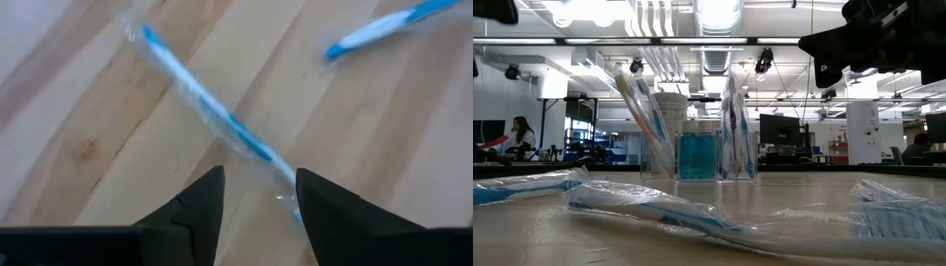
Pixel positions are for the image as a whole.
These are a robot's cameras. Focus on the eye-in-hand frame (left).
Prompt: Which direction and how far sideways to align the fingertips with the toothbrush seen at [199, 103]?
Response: left: 3.6 centimeters

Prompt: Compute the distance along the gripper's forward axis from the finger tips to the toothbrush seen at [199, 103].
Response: 6.2 centimeters

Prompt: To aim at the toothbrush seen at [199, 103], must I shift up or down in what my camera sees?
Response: up

